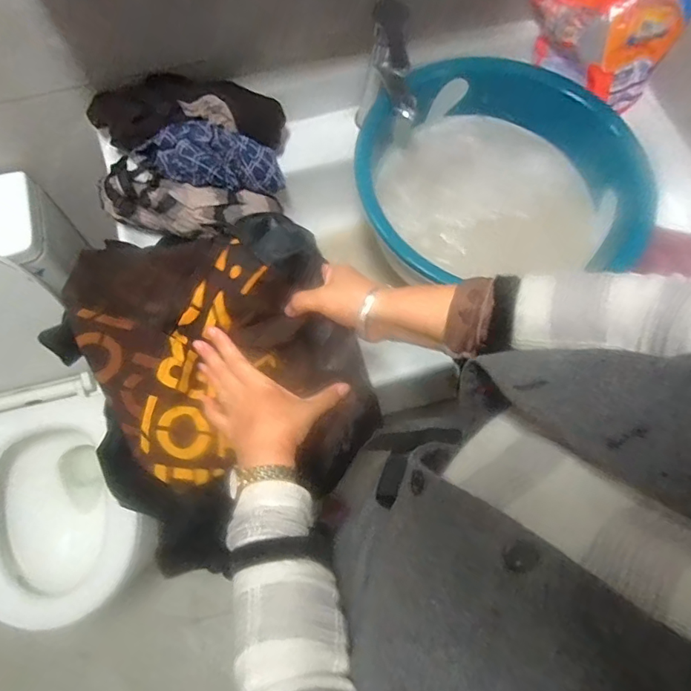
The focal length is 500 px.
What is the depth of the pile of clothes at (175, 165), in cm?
68.8
